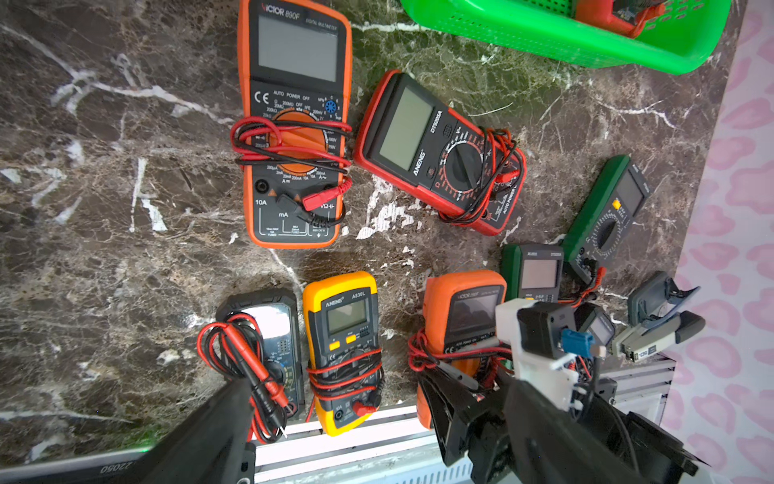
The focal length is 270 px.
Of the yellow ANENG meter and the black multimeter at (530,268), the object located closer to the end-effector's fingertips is the yellow ANENG meter.
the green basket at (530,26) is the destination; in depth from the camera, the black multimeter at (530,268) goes closer
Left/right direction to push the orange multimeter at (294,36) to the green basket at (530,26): right.
